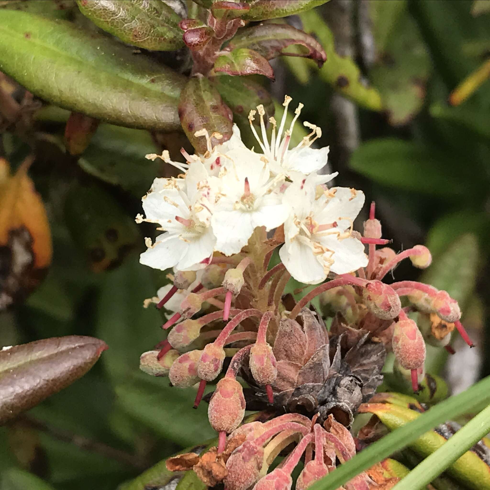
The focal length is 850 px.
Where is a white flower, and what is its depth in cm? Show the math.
Pixel: (179, 221)
Opposite edges: (167, 152), (177, 268)
Apparent size = √((177 - 167)² + (268 - 152)²) = 116 px
True size ≈ 1.1 cm
Depth = focal length · true size / apparent size = 850 · 1.1 / 116 = 8.1 cm
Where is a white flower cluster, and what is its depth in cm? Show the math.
Pixel: (253, 203)
Opposite edges: (144, 202), (359, 208)
Apparent size = √((359 - 144)² + (208 - 202)²) = 215 px
True size ≈ 2.0 cm
Depth = focal length · true size / apparent size = 850 · 2.0 / 215 = 7.9 cm
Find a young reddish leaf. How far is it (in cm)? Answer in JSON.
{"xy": [279, 41], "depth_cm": 9.1}
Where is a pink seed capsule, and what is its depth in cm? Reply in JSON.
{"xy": [227, 405], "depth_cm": 7.3}
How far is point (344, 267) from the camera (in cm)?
7.8
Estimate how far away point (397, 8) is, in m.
0.126
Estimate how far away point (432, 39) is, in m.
0.134
